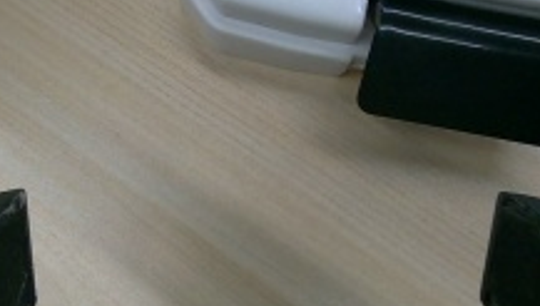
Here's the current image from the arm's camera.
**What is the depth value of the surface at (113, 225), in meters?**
0.167 meters

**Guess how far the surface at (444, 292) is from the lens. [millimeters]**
171 millimeters

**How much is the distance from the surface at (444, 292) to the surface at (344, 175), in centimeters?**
4.7 centimeters

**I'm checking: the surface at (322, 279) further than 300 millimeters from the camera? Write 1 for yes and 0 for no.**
0

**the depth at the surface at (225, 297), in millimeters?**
166 millimeters

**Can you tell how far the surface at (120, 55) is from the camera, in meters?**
0.174 meters

